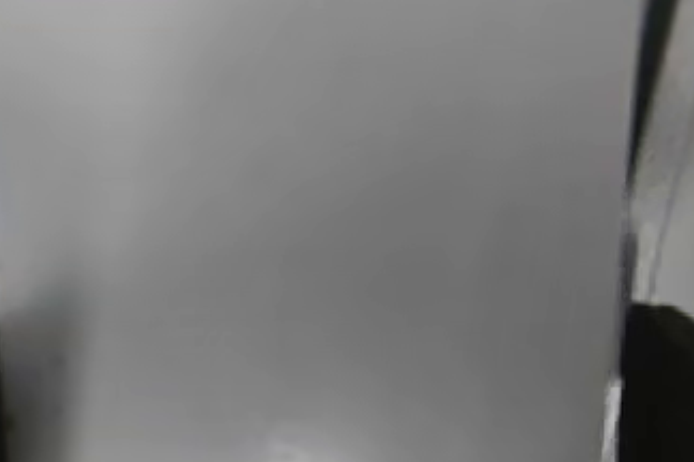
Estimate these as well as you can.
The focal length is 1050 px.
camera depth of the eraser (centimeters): 10.0
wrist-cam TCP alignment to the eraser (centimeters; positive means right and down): -0.1, -2.5
